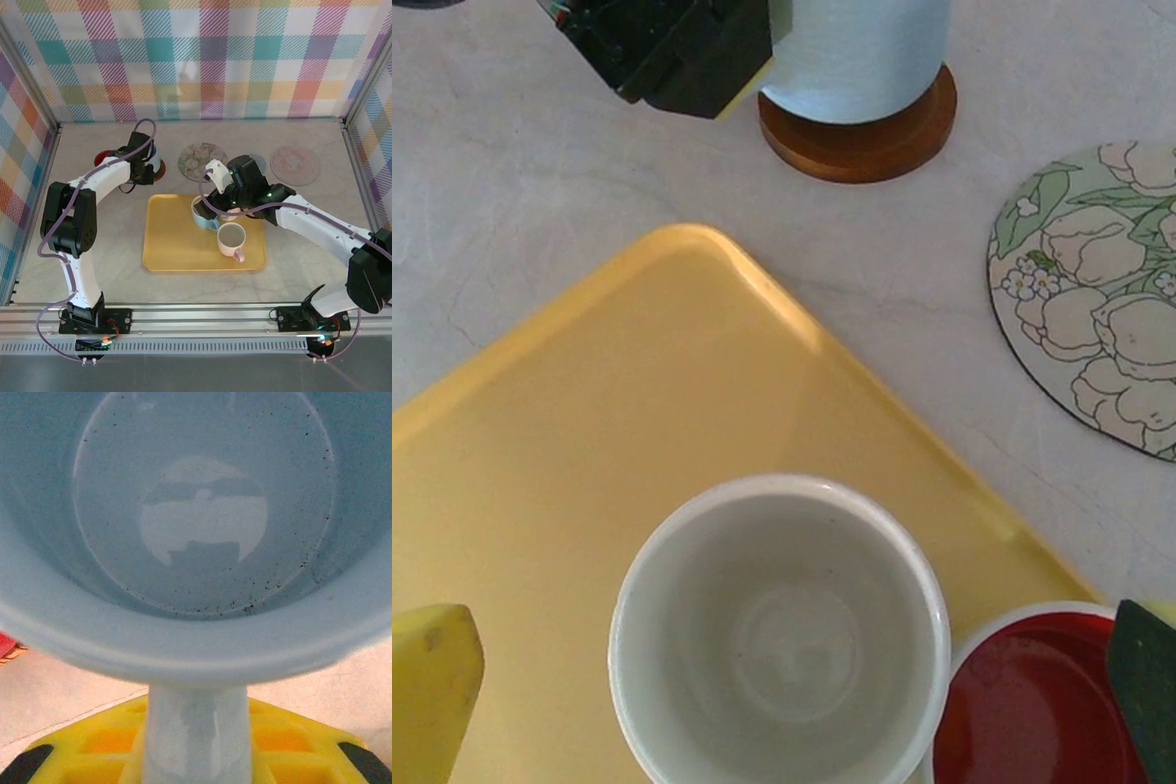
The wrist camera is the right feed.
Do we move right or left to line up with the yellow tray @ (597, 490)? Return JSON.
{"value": "left"}

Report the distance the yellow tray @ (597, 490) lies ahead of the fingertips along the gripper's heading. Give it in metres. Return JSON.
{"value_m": 0.164}

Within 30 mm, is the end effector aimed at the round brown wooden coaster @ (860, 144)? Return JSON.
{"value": false}

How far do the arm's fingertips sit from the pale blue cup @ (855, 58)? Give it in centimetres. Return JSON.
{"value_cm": 26.8}

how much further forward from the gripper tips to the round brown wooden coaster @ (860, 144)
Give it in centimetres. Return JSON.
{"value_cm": 29.5}

